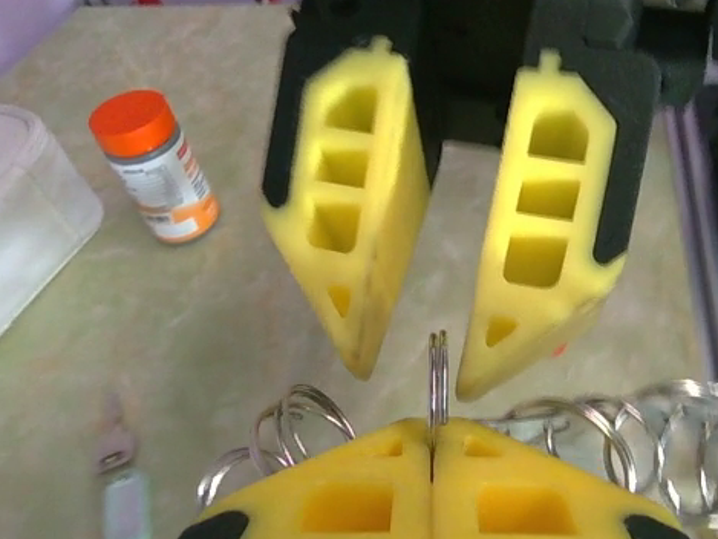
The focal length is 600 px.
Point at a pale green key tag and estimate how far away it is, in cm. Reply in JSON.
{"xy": [124, 496], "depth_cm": 32.9}
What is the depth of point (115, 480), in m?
0.336
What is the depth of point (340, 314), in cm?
11.7
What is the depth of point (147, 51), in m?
0.679
